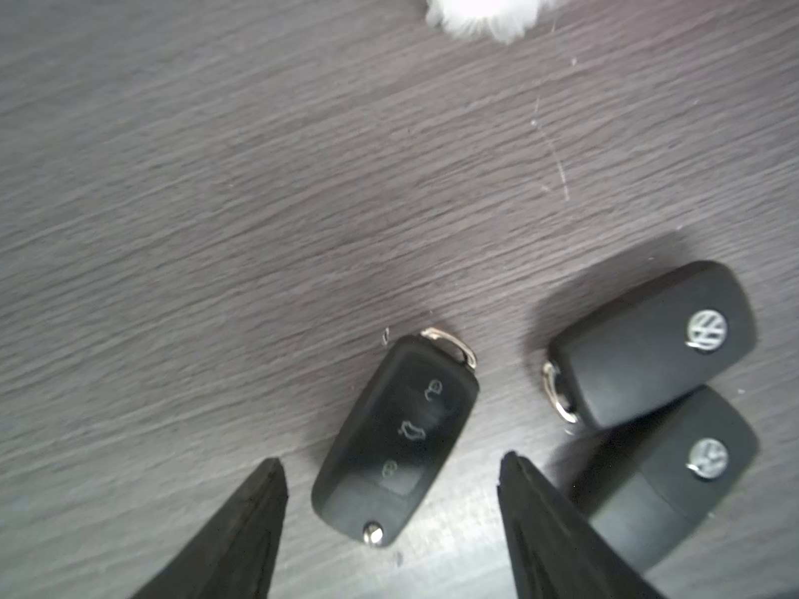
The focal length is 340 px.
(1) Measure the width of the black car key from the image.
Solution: 3.3 cm
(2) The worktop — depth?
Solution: 11.3 cm
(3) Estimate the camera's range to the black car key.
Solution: 10.2 cm
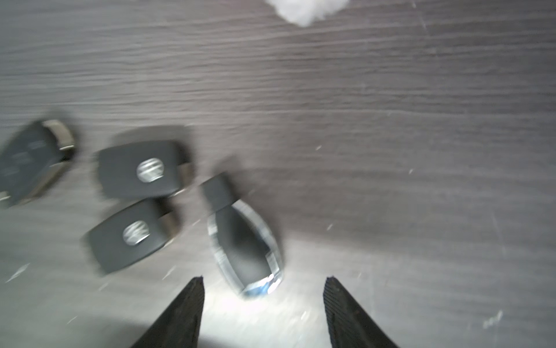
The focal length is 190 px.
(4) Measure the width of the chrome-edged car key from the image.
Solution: 3.5 cm
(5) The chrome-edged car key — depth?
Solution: 11.5 cm
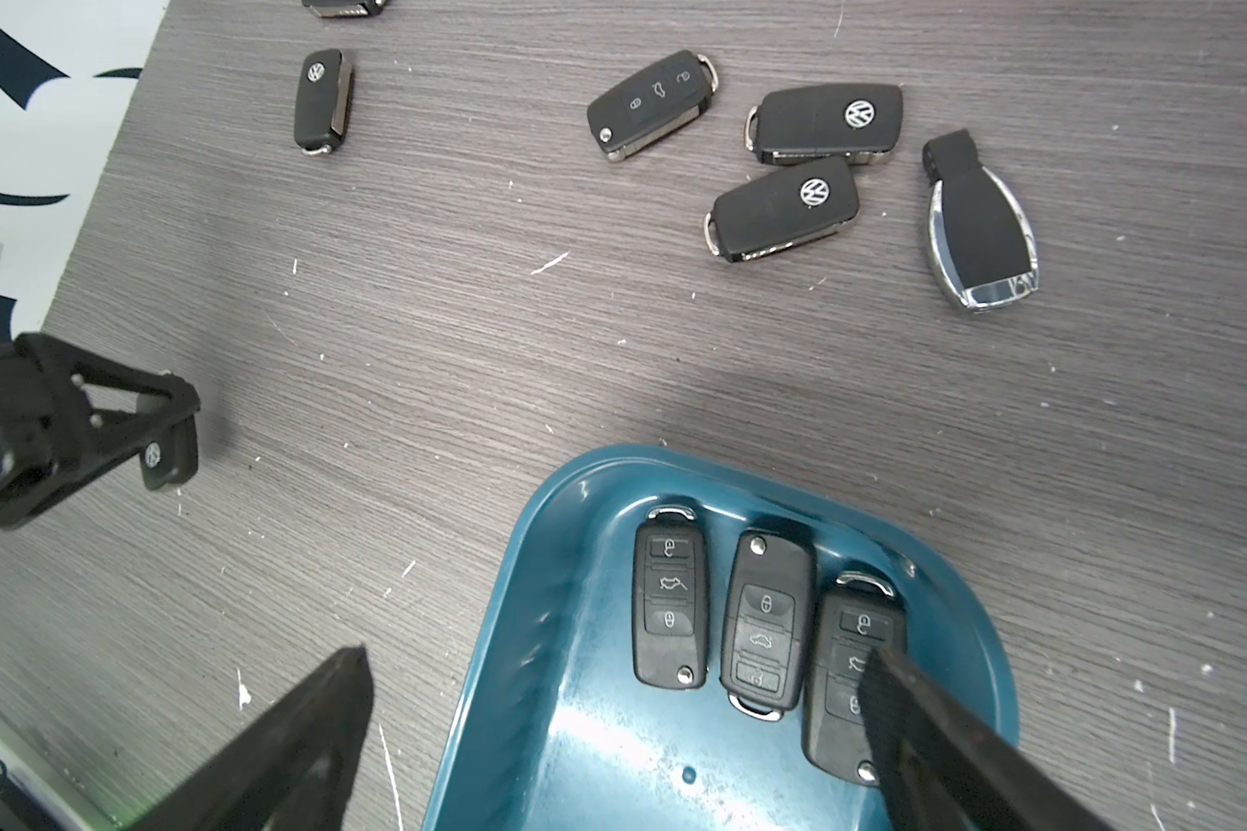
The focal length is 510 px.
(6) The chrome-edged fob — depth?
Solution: 21.1 cm
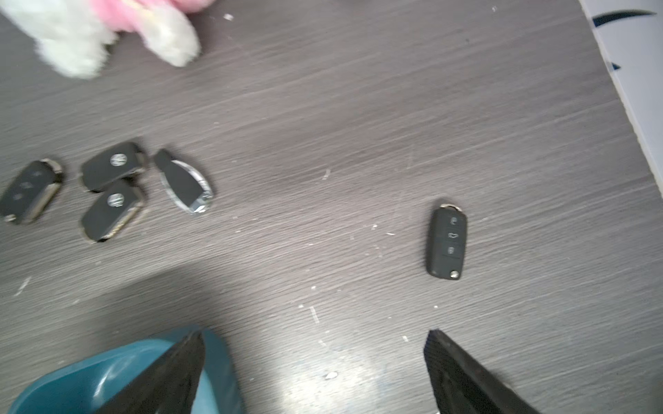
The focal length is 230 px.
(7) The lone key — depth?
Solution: 22.5 cm
